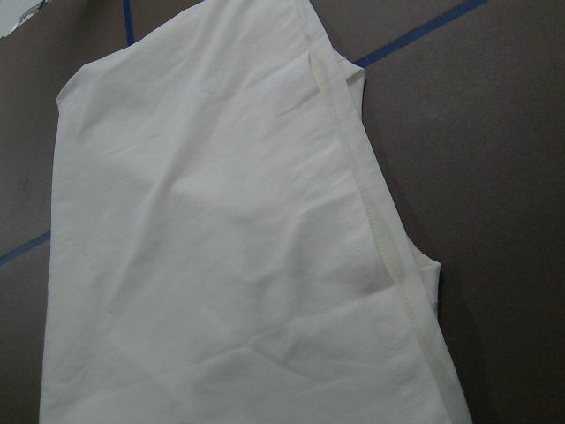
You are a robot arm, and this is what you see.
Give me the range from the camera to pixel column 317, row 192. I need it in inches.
11.9 inches

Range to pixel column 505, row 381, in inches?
8.5 inches

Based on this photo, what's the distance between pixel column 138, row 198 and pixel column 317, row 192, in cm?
17.8 centimeters

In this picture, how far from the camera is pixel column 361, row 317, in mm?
257 millimeters

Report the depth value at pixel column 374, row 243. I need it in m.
0.270 meters

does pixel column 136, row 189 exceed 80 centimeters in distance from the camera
no

